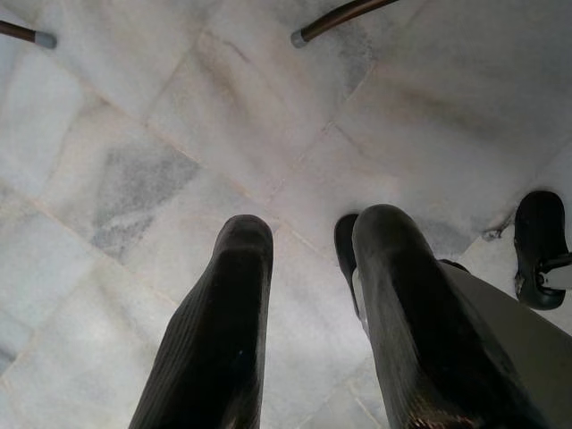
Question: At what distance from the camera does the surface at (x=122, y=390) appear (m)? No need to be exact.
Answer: 0.71 metres.

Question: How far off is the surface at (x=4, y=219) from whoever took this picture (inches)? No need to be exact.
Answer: 28 inches.

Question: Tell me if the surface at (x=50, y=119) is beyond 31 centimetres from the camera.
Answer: Yes.

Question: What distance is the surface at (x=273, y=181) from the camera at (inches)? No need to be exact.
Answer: 25 inches.

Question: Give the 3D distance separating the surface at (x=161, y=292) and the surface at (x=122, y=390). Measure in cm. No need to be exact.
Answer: 22 centimetres.

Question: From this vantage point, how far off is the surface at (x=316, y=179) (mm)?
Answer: 635 millimetres.

